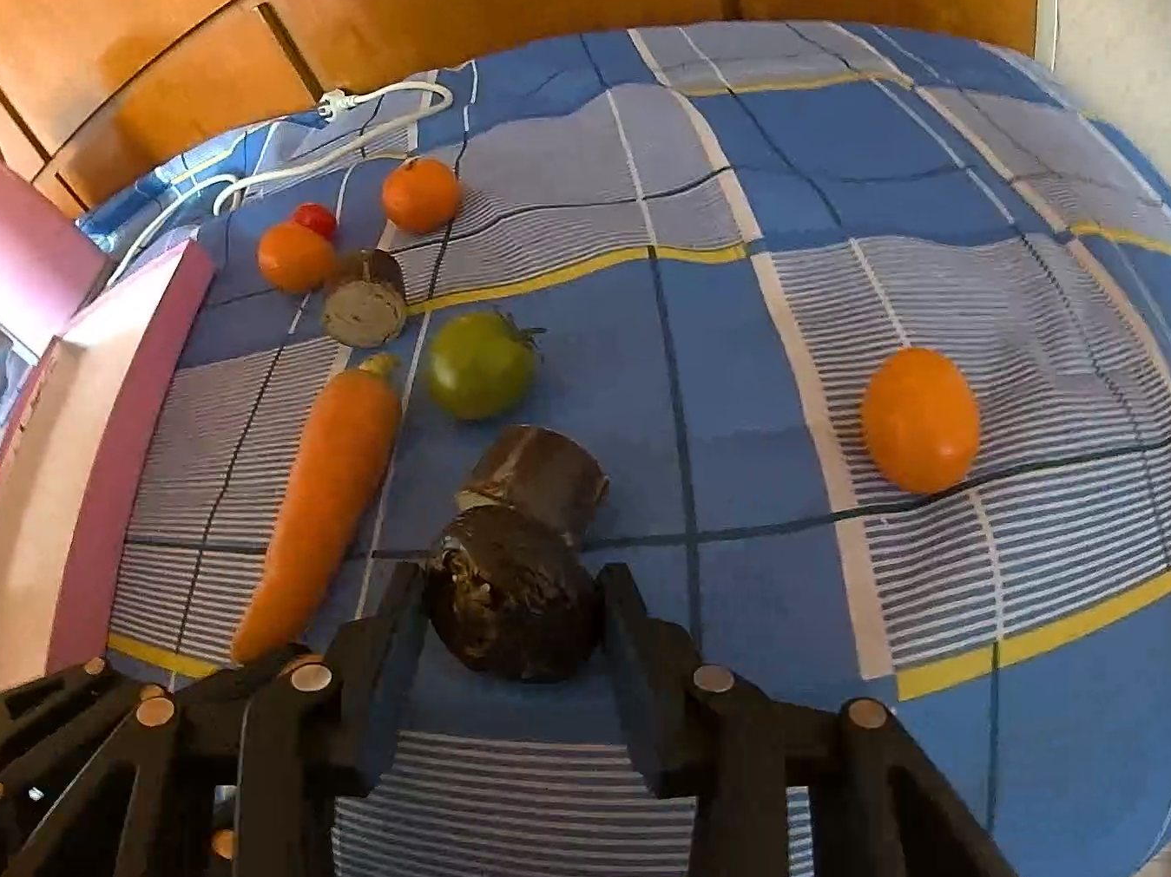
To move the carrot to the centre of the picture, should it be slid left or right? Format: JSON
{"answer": "right"}
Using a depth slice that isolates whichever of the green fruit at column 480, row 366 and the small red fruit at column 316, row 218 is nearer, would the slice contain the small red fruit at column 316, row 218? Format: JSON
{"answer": "no"}
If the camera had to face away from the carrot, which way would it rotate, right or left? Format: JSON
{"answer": "right"}
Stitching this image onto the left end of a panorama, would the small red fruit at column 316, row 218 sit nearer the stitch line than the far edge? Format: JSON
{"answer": "no"}
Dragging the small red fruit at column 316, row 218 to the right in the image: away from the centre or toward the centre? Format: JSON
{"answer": "toward the centre"}
